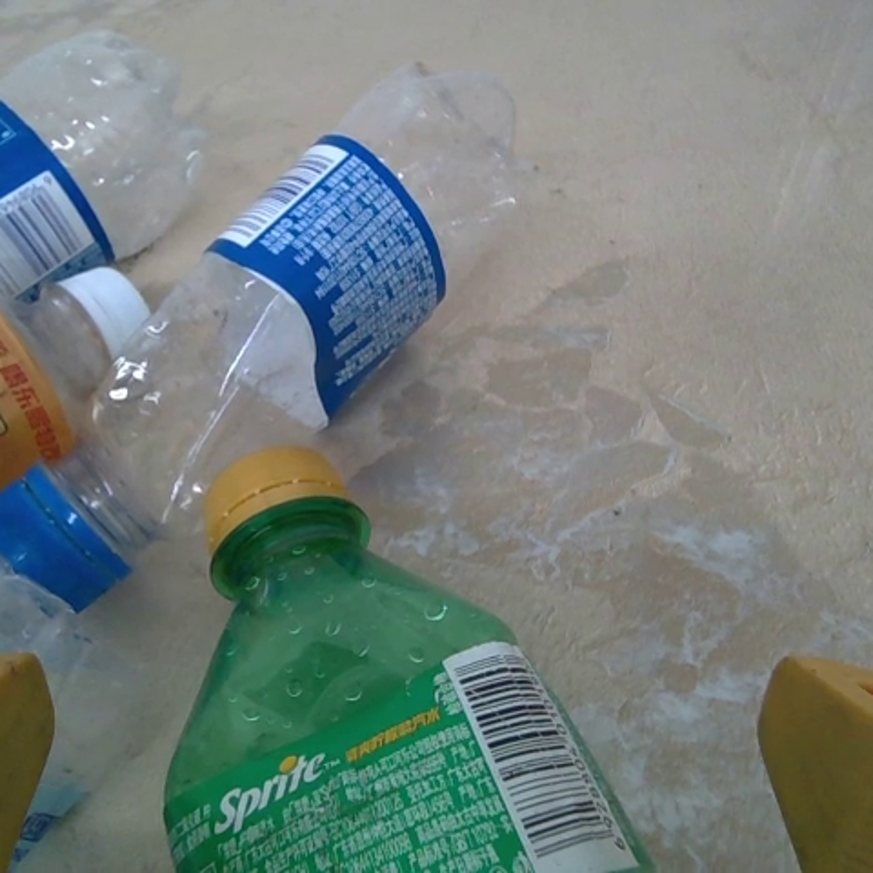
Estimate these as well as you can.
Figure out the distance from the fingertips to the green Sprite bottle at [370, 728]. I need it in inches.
0.3 inches

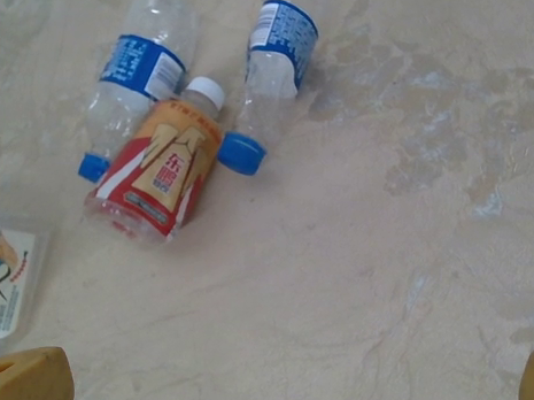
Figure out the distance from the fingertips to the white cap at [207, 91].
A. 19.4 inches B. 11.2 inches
B. 11.2 inches

